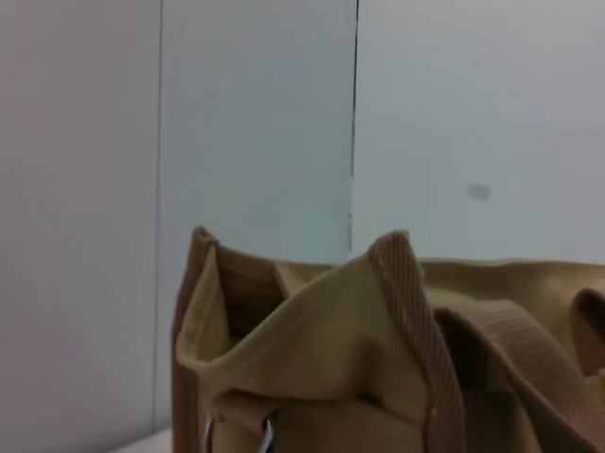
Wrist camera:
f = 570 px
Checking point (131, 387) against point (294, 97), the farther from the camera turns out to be point (294, 97).
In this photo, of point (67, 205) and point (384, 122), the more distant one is point (384, 122).
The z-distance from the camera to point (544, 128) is 814 mm.
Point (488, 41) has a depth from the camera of 835 mm.
